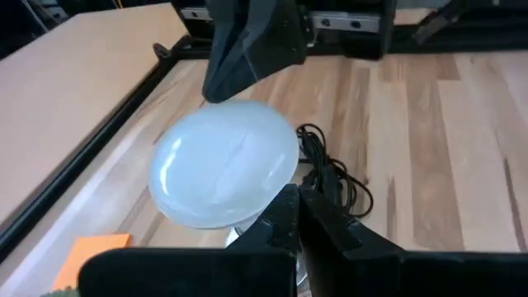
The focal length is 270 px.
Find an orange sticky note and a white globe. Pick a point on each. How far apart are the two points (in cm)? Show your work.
Orange sticky note: pixel (88, 246), depth ≈ 33.3 cm
White globe: pixel (226, 156), depth ≈ 16.5 cm
Offset across the image ≈ 23.0 cm
Depth offset = 33.3 − 16.5 = 16.8 cm
Total distance = √(offset across the image² + depth offset²) = √(23.0² + 16.8²) = 28.5 cm
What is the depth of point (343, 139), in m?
0.370
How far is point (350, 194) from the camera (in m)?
0.304
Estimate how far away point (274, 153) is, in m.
0.160
